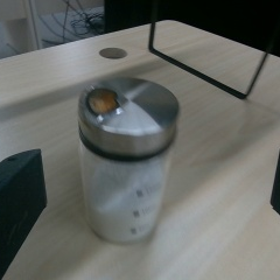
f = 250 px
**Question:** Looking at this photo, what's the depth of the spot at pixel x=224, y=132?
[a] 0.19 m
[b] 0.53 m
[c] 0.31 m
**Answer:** [c]

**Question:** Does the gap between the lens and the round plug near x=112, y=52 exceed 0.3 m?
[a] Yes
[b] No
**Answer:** [a]

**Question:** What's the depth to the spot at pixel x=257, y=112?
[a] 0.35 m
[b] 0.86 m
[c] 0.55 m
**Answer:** [a]

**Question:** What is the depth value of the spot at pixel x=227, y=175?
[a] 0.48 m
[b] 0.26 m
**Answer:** [b]

